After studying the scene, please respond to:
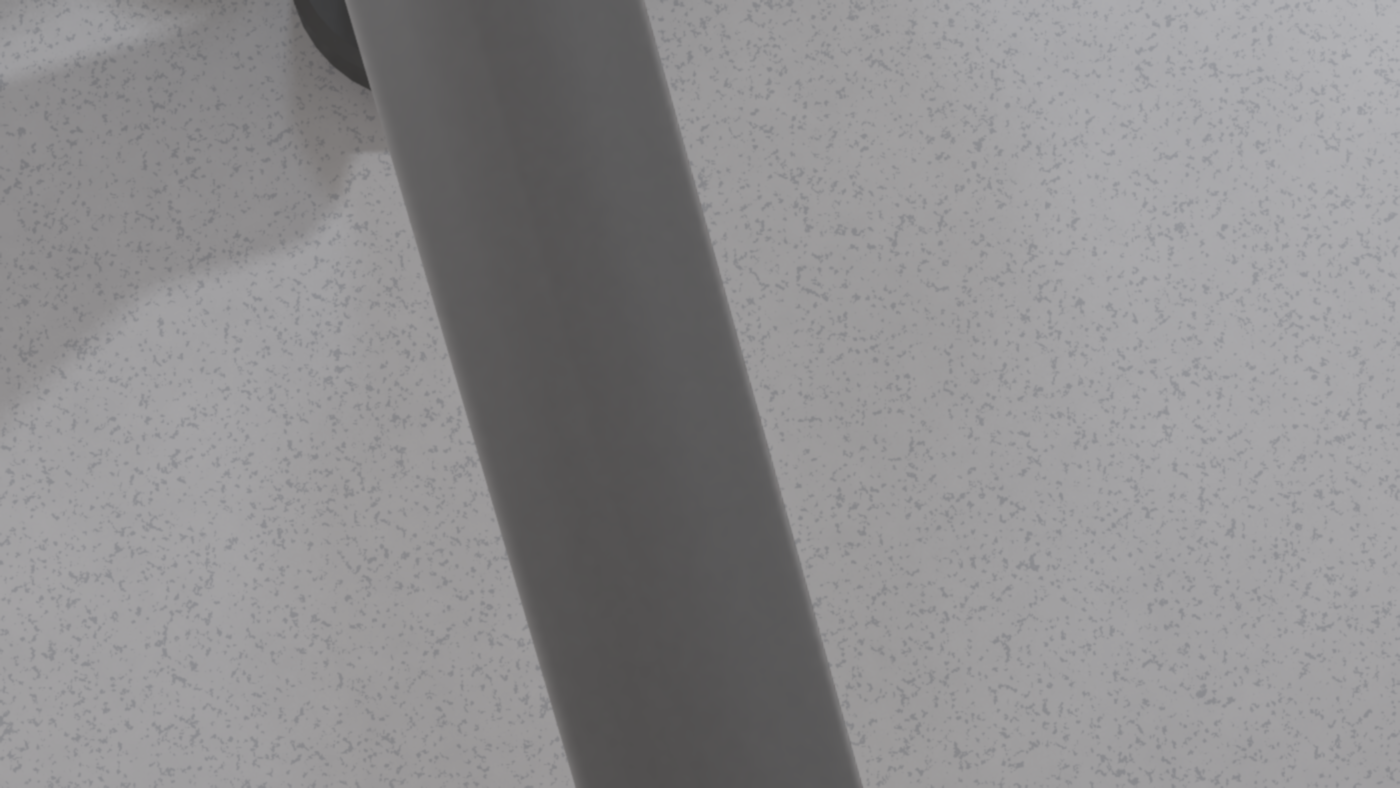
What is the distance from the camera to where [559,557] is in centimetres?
77.4

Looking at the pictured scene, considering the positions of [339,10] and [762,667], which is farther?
[339,10]

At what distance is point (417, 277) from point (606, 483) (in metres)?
0.568

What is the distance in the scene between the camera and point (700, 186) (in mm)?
1333

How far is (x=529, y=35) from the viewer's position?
751 mm

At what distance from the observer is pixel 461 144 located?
0.756 meters

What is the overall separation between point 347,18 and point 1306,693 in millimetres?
349

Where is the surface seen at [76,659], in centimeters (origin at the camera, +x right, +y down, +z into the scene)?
(-18.6, 7.9, 130.9)

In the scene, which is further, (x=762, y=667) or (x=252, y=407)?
(x=252, y=407)

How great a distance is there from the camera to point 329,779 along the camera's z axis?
1.304m

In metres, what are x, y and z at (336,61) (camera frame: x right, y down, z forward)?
(-0.109, -0.100, 1.321)

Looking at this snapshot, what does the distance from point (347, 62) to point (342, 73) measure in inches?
0.99

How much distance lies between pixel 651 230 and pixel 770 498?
55mm

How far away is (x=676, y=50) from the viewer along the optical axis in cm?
134.0

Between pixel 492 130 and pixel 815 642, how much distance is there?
0.113 m

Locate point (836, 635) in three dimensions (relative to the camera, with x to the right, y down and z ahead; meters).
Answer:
(0.041, 0.072, 1.311)

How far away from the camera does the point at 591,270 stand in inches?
29.89

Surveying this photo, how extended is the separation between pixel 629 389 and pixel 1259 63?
612 millimetres

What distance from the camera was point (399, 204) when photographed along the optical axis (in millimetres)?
1332

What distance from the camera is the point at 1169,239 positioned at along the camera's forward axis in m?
1.330

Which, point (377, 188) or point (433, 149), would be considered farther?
point (377, 188)
